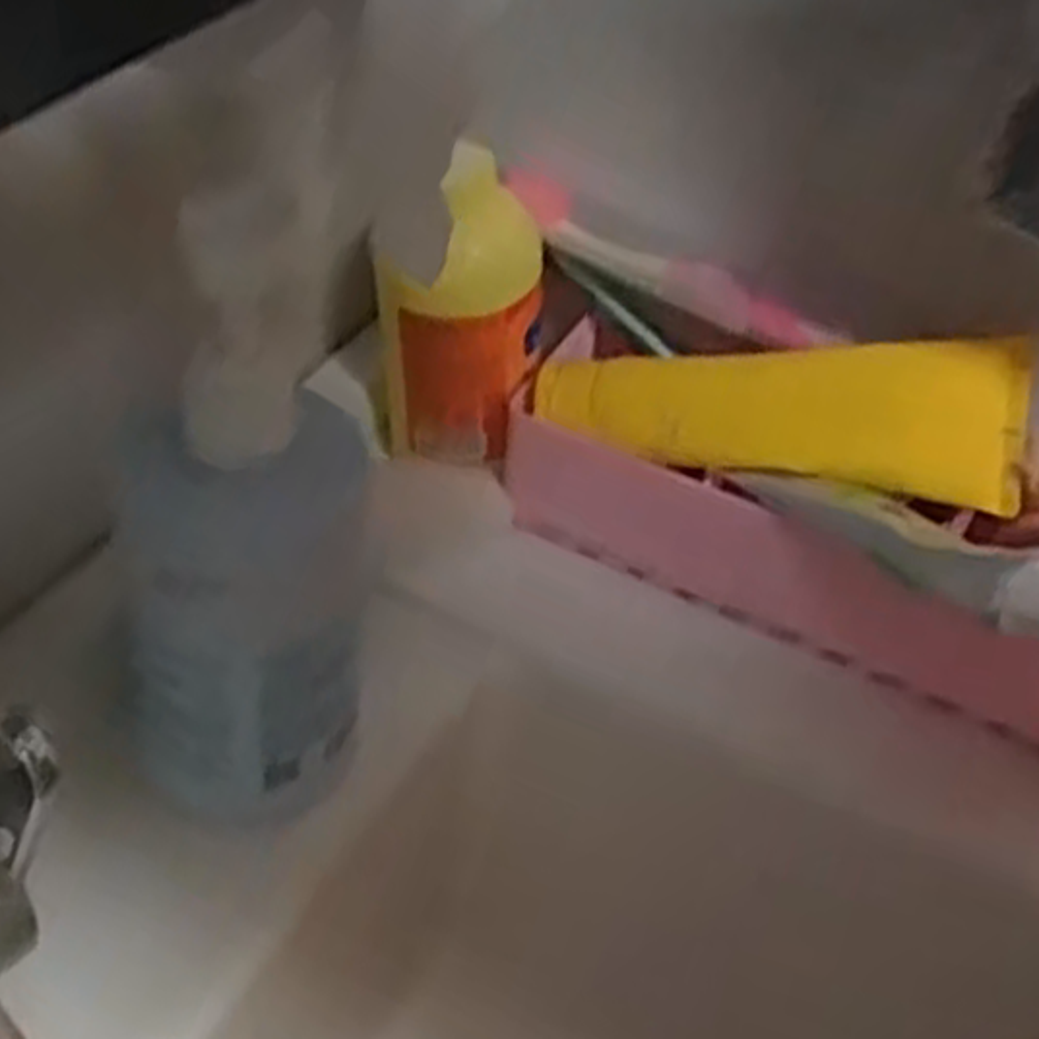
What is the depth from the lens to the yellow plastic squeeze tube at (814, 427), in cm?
49.1
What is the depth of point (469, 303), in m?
0.520
